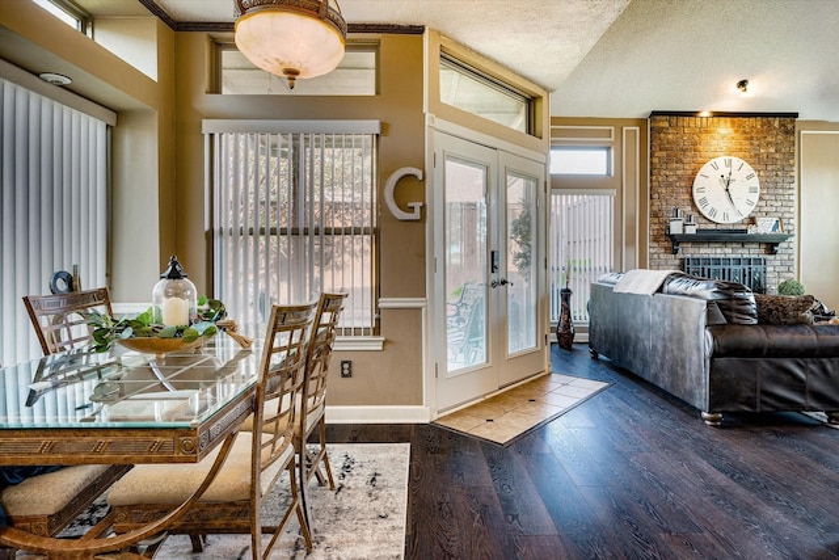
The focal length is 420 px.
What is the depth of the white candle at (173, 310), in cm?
161.4
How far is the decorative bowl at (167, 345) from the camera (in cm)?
148.4
